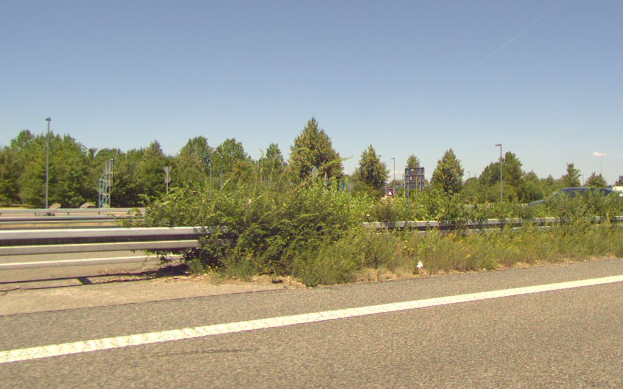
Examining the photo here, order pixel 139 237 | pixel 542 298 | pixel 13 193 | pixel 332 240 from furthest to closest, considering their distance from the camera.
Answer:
pixel 13 193, pixel 332 240, pixel 139 237, pixel 542 298

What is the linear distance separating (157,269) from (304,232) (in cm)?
232

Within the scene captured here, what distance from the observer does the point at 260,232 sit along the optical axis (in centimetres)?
822

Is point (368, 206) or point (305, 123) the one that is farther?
point (305, 123)

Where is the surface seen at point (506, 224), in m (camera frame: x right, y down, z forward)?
(4.03, 0.60, 10.86)

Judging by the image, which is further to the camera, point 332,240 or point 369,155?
point 369,155

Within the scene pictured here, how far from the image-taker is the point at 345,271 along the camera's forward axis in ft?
25.6

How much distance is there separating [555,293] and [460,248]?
225cm

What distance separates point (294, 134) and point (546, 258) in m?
45.7

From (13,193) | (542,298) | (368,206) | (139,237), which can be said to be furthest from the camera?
(13,193)

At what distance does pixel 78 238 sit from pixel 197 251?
191cm

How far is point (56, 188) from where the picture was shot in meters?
40.9

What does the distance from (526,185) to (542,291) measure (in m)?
71.9

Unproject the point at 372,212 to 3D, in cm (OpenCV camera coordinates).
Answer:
(114, 32, 981)

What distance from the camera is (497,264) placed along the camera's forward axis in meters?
9.39

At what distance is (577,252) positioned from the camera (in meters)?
10.7

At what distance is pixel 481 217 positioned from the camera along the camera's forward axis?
36.1 ft

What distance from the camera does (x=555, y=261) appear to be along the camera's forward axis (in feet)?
32.2

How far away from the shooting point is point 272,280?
7385 mm

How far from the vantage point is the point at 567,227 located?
11.7m

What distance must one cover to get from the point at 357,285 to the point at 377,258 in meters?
1.59

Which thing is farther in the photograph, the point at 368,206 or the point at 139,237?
the point at 368,206

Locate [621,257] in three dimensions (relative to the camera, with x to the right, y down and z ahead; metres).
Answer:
(6.20, 1.20, 10.51)
